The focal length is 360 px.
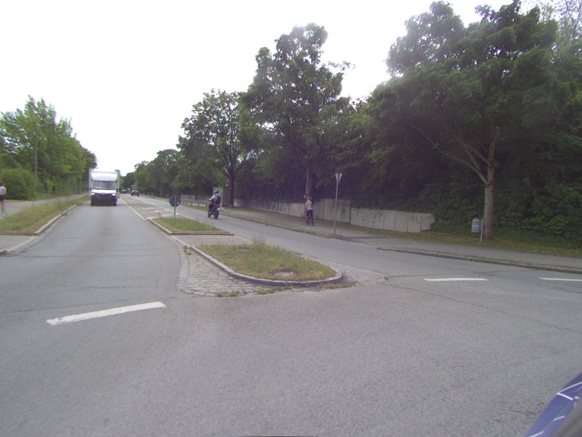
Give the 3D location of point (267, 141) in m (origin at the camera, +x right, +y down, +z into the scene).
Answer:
(-1.51, -4.85, 23.51)

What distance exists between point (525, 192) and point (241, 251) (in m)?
12.9

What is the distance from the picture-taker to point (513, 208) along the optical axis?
15.8 meters

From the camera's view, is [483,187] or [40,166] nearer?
[483,187]

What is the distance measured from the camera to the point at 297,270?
753 centimetres

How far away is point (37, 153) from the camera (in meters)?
42.3

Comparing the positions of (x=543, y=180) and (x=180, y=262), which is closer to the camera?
(x=180, y=262)

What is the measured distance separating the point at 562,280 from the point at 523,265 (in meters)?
2.39

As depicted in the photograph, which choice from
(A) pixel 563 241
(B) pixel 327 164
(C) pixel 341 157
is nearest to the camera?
(A) pixel 563 241

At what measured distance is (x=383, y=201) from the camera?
860 inches

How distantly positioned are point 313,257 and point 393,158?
13913 millimetres

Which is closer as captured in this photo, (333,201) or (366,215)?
(366,215)

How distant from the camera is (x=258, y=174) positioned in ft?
125

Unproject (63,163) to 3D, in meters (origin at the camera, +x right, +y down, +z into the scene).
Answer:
(-29.91, -6.92, 46.54)

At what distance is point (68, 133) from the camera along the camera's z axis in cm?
4402

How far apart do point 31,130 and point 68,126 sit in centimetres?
511

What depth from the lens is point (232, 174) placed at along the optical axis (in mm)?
42405

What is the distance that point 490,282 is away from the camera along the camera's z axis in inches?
300

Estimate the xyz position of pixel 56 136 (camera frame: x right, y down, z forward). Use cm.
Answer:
(-2760, -930, 4146)

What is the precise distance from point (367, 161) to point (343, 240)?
25.2ft

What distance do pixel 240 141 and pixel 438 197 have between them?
14.3m

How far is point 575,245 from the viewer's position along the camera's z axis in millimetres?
14206

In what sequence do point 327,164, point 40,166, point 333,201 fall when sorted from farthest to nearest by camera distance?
1. point 40,166
2. point 333,201
3. point 327,164
